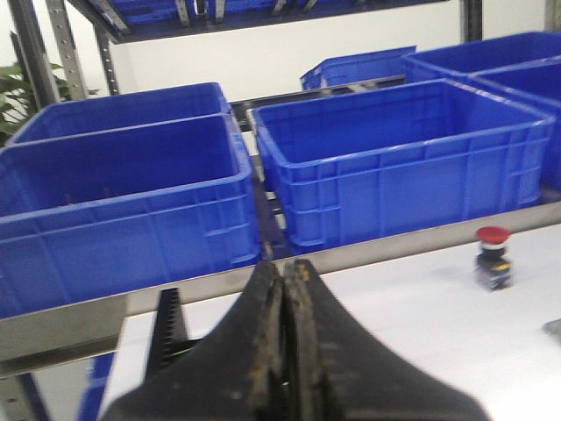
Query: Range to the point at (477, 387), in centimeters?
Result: around 41.8 centimeters
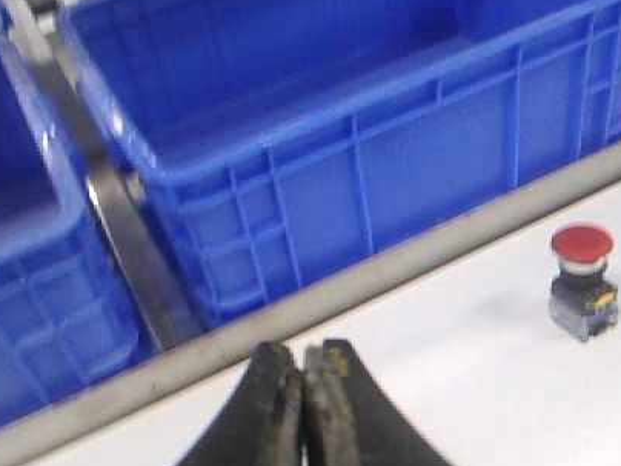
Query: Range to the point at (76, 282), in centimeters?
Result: around 49.0 centimeters
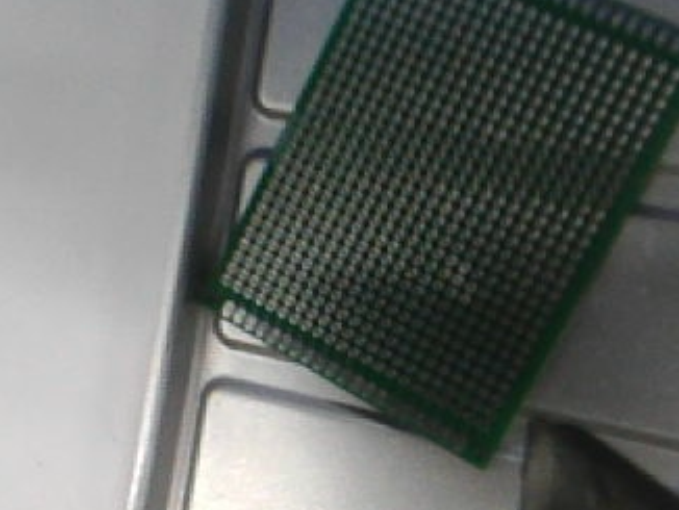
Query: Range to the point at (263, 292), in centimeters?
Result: around 19.4 centimeters
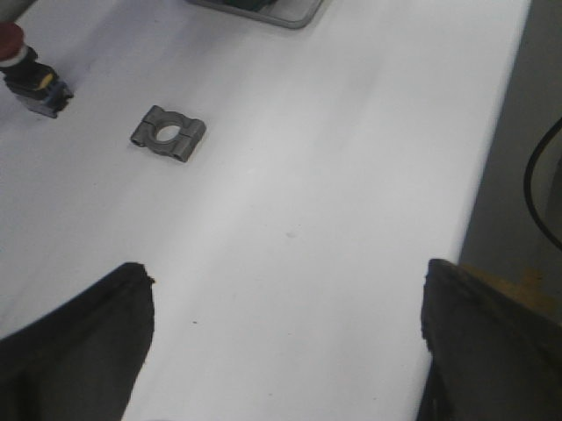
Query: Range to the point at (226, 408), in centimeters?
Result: around 26.3 centimeters
